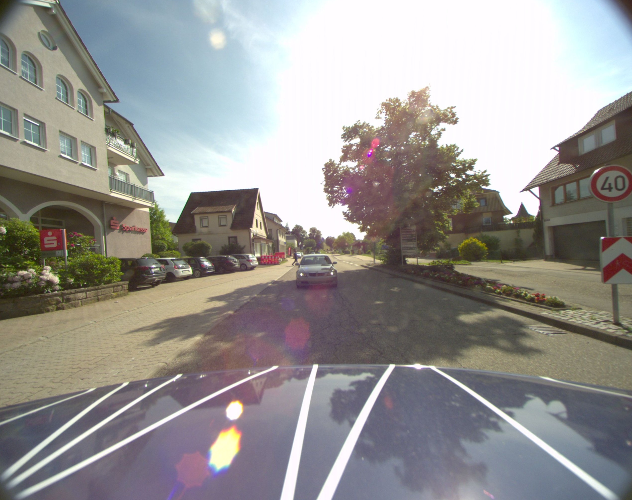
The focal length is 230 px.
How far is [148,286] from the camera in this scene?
1176 centimetres

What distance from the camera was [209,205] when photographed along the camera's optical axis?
29.9 m

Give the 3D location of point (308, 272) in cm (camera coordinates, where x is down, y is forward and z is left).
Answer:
(95, 941, 33)

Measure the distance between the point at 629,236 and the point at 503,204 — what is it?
29678mm

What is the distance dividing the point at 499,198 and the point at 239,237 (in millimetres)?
41702

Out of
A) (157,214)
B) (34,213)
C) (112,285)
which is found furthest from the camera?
(157,214)

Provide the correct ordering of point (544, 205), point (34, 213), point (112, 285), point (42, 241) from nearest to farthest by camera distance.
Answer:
point (42, 241)
point (112, 285)
point (34, 213)
point (544, 205)

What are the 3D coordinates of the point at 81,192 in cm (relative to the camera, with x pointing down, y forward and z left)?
(-314, 1244, 1289)

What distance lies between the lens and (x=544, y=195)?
16852 millimetres

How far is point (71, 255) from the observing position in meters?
9.24

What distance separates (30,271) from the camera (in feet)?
22.6

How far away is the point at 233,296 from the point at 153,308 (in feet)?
8.48

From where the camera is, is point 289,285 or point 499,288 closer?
point 499,288

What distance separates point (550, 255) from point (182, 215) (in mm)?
37243

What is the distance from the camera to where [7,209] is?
33.4ft

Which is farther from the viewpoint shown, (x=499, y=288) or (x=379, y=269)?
(x=379, y=269)

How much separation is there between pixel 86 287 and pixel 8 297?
1.88m

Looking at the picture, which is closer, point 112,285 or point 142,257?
point 112,285

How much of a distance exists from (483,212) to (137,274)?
46801 millimetres

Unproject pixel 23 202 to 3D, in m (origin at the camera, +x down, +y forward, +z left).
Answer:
(-2.22, 10.71, 13.87)

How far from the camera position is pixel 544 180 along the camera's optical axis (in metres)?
16.5

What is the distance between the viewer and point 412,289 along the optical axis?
9.09m

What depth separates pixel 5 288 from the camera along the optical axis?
6.15 meters
